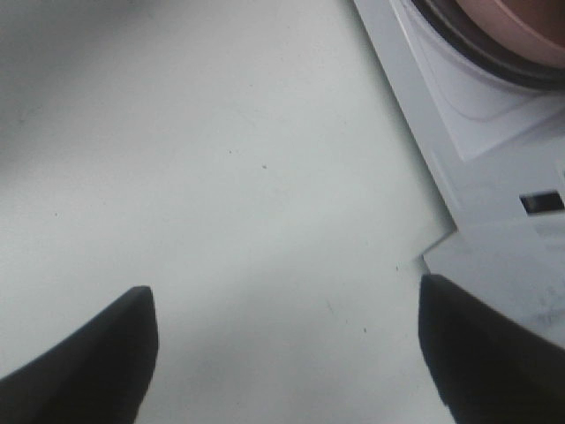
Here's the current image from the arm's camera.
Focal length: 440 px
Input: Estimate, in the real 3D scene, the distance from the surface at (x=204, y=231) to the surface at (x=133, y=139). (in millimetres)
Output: 63 millimetres
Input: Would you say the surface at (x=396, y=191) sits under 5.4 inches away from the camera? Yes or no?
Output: No
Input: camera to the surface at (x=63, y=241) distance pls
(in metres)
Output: 0.220 metres
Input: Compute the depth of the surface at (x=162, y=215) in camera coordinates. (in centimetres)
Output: 23.7 centimetres
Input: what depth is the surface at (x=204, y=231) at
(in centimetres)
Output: 24.4 centimetres
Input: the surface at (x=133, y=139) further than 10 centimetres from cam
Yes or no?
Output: Yes
